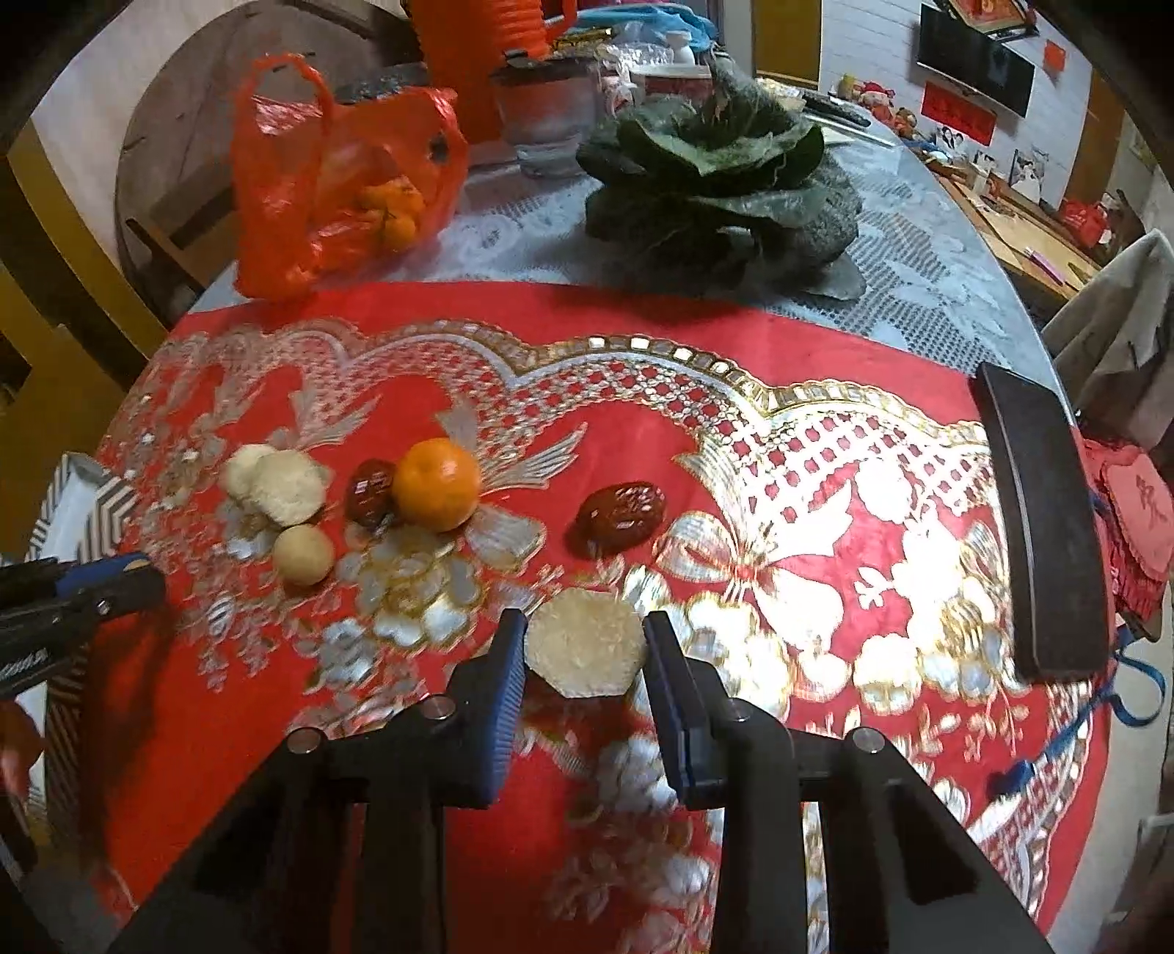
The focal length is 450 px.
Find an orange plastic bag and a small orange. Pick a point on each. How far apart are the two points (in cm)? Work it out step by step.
Orange plastic bag: at (417, 133), depth ≈ 23.5 cm
Small orange: at (438, 475), depth ≈ 14.6 cm
Gap in the image plane ≈ 27.9 cm
Depth gap = 23.5 - 14.6 = 8.9 cm
Total distance = sqrt(gap in the image plane^2 + depth gap^2) = sqrt(27.9^2 + 8.9^2) = 29.3 cm
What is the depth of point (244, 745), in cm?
13.2
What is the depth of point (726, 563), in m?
0.145
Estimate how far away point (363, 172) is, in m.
0.289
